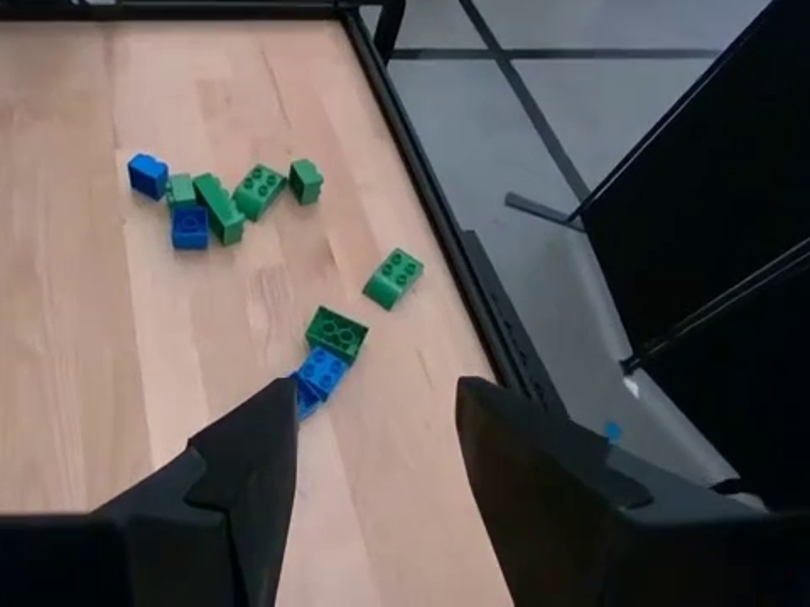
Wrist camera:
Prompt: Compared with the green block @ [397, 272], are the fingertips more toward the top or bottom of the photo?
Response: bottom

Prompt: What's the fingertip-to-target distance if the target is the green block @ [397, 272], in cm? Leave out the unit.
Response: 41.1

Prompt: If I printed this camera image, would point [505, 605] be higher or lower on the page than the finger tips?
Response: lower

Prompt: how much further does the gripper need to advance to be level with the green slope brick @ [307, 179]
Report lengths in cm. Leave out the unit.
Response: 44.8

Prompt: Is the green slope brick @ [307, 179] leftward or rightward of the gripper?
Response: left

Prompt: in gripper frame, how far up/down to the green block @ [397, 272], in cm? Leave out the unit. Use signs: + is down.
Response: 9.3

